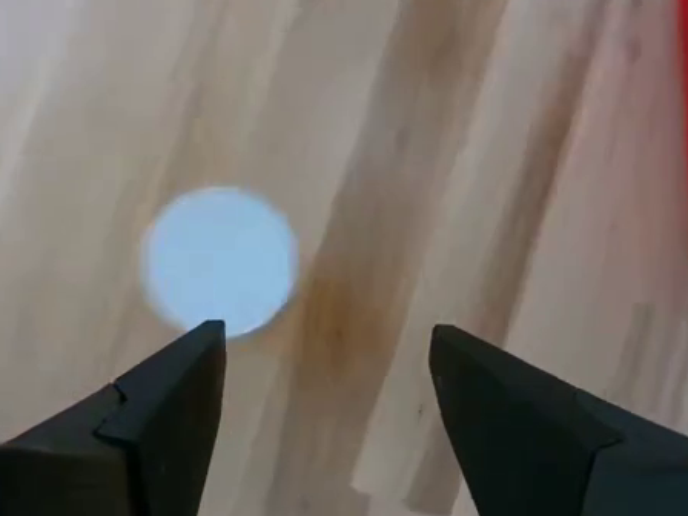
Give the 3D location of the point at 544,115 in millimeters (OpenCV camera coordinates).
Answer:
(86, -62, 226)

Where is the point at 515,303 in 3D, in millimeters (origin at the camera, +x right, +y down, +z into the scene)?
(72, 19, 219)

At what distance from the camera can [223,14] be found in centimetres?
21.2

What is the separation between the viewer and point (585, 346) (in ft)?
0.728

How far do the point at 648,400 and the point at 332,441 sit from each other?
136 millimetres

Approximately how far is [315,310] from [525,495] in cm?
14.0

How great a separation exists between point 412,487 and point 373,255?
3.86 inches

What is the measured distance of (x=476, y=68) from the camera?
0.734 feet

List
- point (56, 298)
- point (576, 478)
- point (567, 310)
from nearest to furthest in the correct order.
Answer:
point (576, 478)
point (56, 298)
point (567, 310)

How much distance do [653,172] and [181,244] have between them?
8.04 inches

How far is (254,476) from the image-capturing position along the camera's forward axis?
0.664ft

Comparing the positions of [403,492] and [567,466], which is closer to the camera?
[567,466]

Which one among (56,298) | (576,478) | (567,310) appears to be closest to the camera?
(576,478)

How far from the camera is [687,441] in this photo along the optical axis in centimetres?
6.7

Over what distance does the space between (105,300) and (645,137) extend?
9.58 inches

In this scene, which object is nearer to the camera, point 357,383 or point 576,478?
point 576,478

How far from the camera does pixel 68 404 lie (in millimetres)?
195

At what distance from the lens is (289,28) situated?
0.215m

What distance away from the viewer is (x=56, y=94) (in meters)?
0.201

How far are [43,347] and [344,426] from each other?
0.130 m

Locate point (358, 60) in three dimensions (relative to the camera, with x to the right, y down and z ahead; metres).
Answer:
(0.006, -0.085, 0.218)

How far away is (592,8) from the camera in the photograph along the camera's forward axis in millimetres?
232

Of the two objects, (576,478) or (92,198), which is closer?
(576,478)
